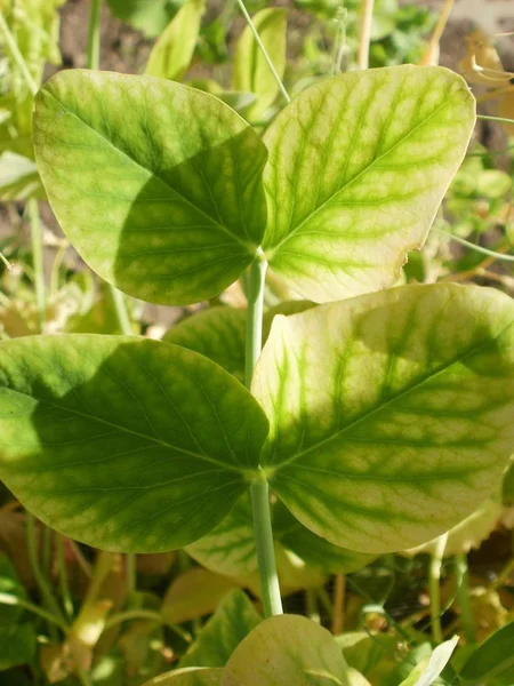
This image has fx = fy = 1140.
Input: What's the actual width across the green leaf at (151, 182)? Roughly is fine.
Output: ~0.04 metres
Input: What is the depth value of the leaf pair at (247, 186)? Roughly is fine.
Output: ~0.23 metres
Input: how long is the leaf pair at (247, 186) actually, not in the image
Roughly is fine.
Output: ~0.08 metres
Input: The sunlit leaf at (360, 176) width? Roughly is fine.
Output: ~0.04 metres
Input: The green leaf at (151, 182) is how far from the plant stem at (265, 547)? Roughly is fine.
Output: ~0.08 metres
